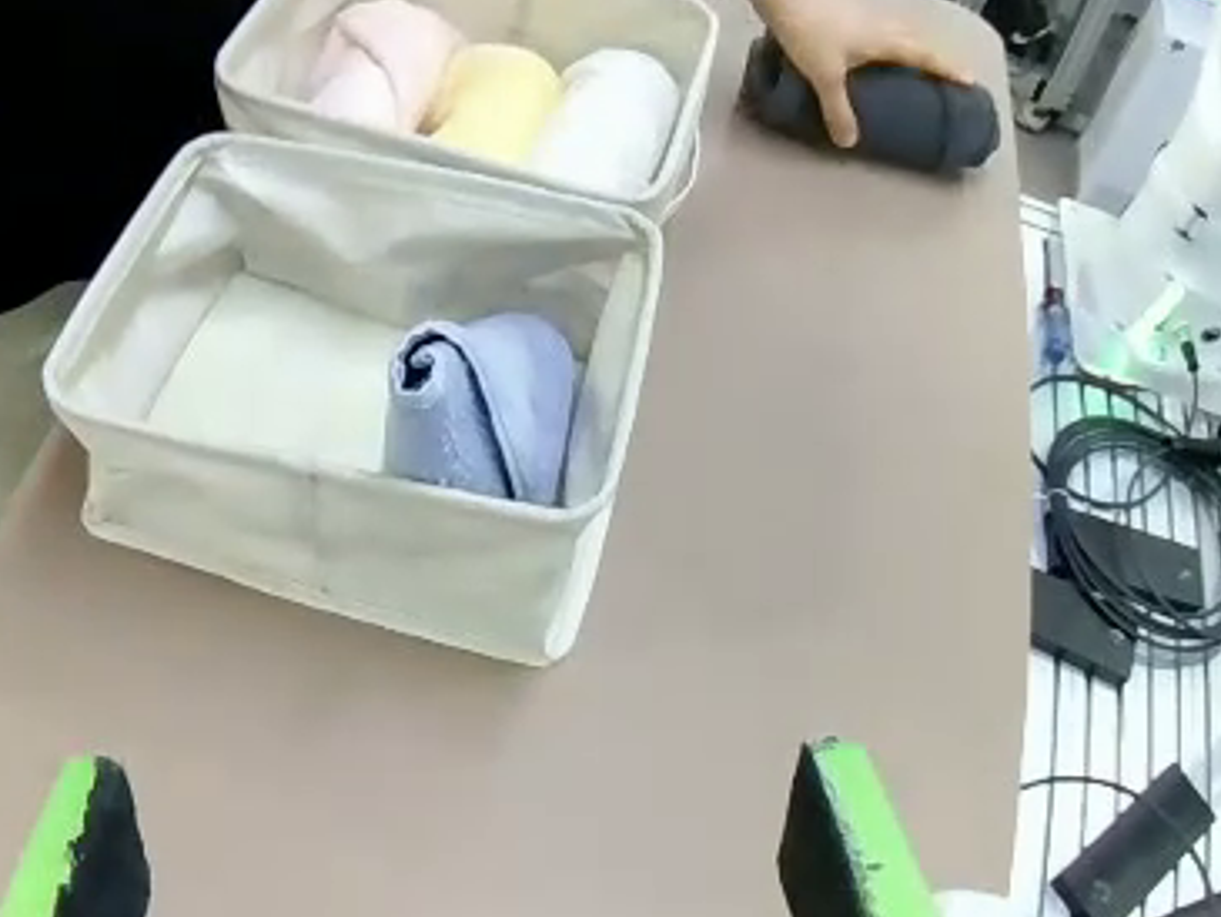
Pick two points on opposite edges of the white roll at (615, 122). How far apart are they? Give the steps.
Physical size ≈ 7.5 cm
Edge pixels: (561, 103), (671, 143)
Size in pixels = √((671 − 561)² + (143 − 103)²) = 117 px
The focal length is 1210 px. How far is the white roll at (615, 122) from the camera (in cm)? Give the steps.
Depth = focal length × physical size / size in pixels = 1210 × 7.5 / 117 = 77.6 cm
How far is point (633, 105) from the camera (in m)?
0.760
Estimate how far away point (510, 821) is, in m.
0.585
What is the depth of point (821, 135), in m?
0.911
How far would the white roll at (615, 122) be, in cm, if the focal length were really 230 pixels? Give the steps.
Depth = focal length × physical size / size in pixels = 230 × 7.5 / 117 = 14.7 cm
